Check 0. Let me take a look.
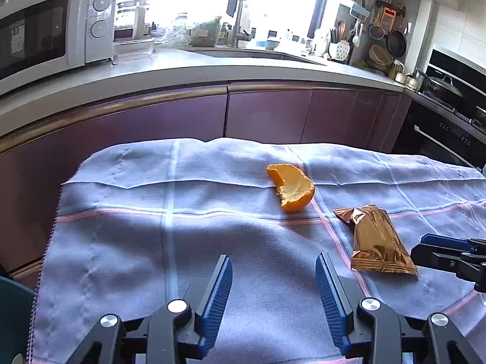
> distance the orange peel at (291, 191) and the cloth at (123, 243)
17.9 centimeters
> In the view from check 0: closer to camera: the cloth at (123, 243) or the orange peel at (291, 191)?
The cloth
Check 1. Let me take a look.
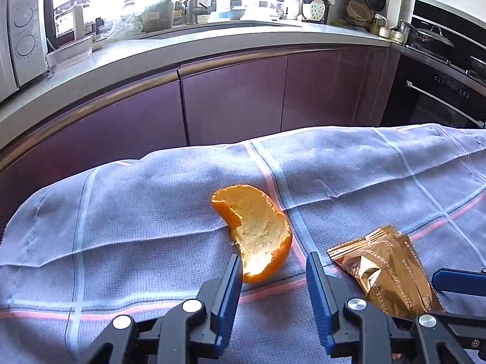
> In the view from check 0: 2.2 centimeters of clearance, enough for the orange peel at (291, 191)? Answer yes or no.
No
